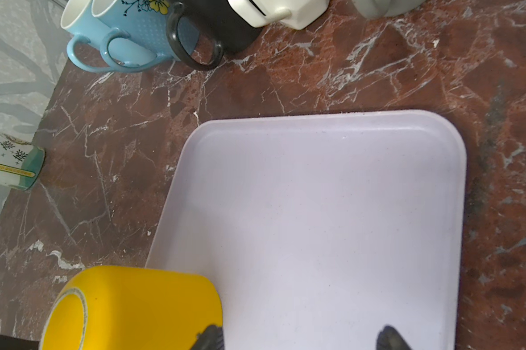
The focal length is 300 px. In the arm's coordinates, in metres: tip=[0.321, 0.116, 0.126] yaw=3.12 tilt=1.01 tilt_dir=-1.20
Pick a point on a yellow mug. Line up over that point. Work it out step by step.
Yellow mug: pixel (126, 322)
Where the gripper would land: (388, 326)
Offset right in the image ≈ -0.137 m
Offset up in the image ≈ 0.003 m
Image right, in the arm's axes = (cos(yaw), sin(yaw)) = (cos(3.12), sin(3.12)) = (-1.000, 0.022)
Image up, in the arm's axes = (-sin(yaw), cos(yaw)) = (-0.022, -1.000)
Move = offset right × image right + offset up × image up = -0.137 × (-1.000, 0.022) + 0.003 × (-0.022, -1.000) = (0.137, -0.006) m
Target = tip + move = (0.321, 0.116) + (0.137, -0.006) = (0.458, 0.110) m
Distance to move = √(0.137² + (-0.006)²) = 0.137 m
Lined up to begin with (within 0.02 m)? 0.137 ≥ 0.02, so no
